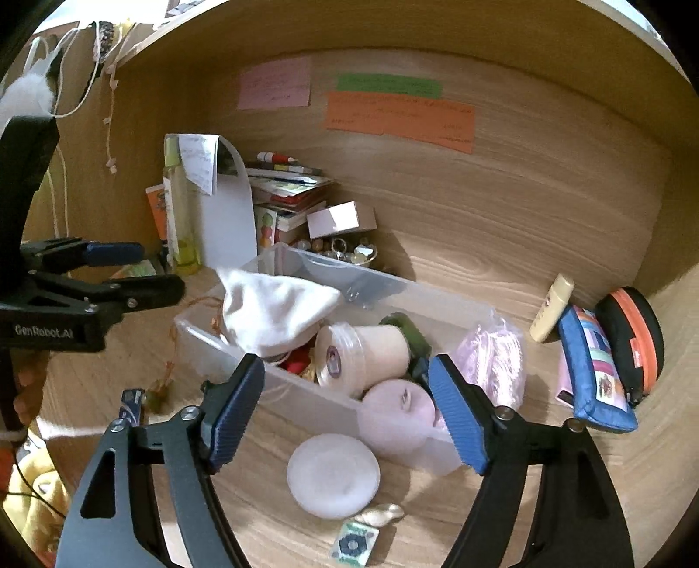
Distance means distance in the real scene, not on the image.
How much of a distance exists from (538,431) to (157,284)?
181 mm

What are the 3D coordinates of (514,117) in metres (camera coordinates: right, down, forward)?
(0.207, -0.212, 0.231)

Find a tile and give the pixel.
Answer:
[354, 542]

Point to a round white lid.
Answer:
[333, 475]

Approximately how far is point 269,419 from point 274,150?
388 mm

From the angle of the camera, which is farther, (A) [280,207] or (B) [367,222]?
(B) [367,222]

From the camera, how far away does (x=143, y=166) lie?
0.315 metres

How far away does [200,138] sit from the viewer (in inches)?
9.47

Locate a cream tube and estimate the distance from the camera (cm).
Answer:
[553,306], 27.6 cm

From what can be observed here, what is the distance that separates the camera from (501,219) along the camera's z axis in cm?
30.6

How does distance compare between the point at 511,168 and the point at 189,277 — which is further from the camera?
the point at 189,277

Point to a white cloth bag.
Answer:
[271, 308]

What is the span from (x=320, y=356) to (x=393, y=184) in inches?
9.81

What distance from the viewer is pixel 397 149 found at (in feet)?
1.051

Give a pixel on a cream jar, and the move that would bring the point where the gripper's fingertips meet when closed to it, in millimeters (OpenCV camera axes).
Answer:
(363, 354), offset (13, 13, 77)

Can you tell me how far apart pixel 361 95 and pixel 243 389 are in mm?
371

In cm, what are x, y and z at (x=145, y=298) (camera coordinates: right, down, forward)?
(-10.4, 0.4, 11.3)

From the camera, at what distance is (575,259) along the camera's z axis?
27.3 cm

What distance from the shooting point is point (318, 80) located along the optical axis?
0.303 m

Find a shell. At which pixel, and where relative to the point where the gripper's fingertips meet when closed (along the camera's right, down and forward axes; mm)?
(382, 514), offset (25, 117, 8)

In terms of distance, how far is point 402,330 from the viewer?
25.6 cm

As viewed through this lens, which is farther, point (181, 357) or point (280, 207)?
point (280, 207)

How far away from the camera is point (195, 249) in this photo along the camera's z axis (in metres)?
0.380
